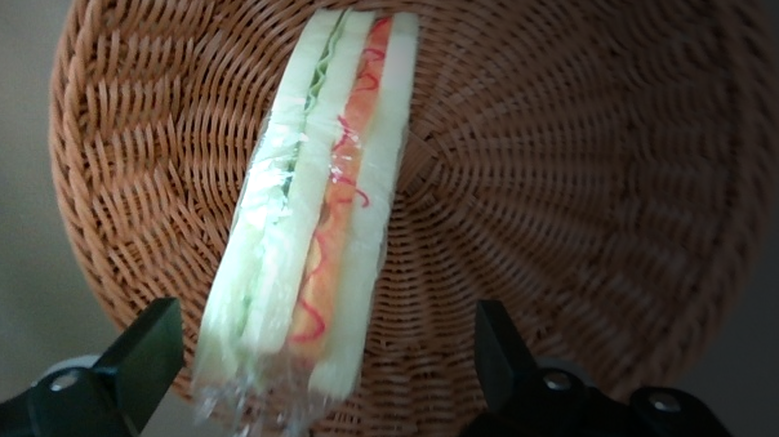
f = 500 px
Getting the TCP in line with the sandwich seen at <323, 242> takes 0.3 centimetres left and 2.3 centimetres up.
